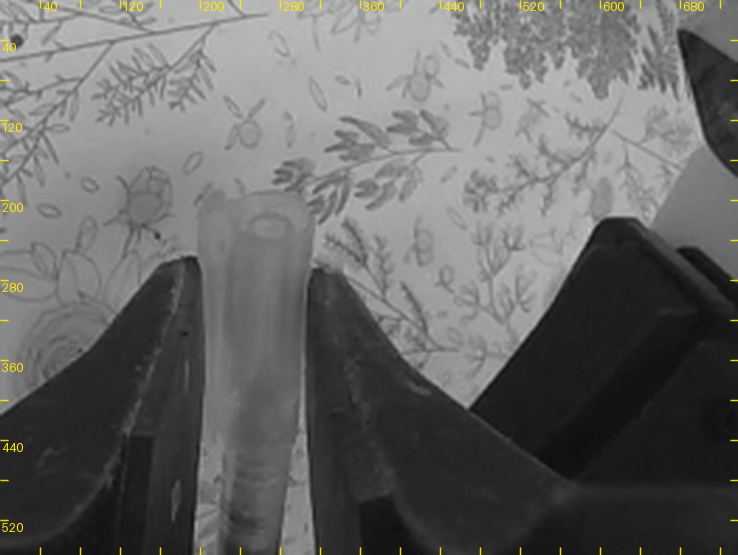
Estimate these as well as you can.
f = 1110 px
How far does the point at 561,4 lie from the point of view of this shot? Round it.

roughly 49 cm

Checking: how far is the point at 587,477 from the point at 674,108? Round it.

roughly 41 cm

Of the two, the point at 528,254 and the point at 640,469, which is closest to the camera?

the point at 640,469

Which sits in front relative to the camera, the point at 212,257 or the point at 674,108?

the point at 212,257

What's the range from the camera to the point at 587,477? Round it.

roughly 20 cm

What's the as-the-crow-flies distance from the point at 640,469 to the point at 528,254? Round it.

roughly 29 cm

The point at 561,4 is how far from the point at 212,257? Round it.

roughly 39 cm

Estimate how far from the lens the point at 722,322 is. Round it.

roughly 20 cm

